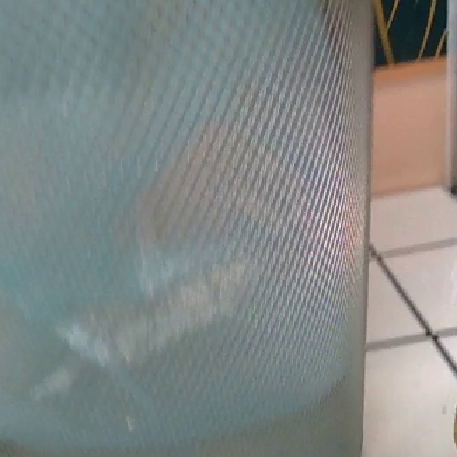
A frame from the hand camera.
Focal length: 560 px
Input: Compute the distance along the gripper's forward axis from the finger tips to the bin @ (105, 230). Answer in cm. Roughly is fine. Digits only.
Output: 4
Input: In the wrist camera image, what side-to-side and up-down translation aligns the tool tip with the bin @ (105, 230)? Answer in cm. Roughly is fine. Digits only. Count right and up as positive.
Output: -2, 1
